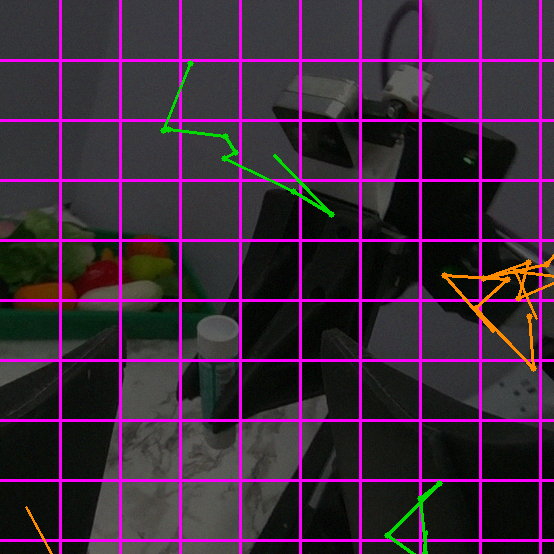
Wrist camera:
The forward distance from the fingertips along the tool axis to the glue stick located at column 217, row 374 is 2.1 cm.
